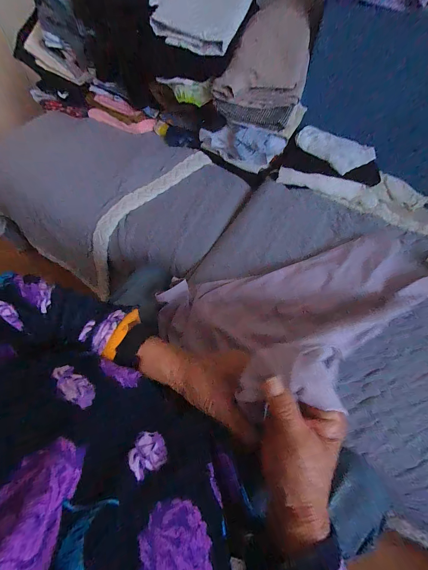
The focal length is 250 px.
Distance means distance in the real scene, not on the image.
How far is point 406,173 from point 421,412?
0.585m

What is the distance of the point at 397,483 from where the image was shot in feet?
1.199

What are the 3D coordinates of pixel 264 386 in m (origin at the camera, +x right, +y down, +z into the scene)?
(0.044, 0.089, 0.216)

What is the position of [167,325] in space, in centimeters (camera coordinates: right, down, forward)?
(-8.4, 7.3, 44.7)

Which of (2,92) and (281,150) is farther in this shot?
(2,92)

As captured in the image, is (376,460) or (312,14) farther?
(312,14)

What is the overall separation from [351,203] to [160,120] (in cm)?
64.7

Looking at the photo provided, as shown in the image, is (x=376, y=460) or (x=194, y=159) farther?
(x=194, y=159)

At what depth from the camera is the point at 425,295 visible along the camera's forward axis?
0.472 metres

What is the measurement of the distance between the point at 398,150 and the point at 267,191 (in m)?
0.341

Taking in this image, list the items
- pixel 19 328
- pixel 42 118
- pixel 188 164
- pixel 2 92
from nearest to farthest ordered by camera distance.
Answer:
pixel 19 328
pixel 188 164
pixel 42 118
pixel 2 92

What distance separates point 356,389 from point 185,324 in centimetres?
30.5

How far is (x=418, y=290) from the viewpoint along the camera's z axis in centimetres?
47.5

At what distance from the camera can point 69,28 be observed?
0.731 metres

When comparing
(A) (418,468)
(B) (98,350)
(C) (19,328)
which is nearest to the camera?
(C) (19,328)

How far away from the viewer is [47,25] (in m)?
0.735

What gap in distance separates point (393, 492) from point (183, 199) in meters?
0.697

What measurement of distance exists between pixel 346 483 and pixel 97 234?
0.689 meters

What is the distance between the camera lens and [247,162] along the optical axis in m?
0.699

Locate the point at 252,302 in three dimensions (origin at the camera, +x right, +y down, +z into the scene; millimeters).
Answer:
(74, 34, 469)

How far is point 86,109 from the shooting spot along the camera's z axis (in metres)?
0.903

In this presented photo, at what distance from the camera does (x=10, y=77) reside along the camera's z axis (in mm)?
1115

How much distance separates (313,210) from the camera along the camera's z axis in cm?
63.2
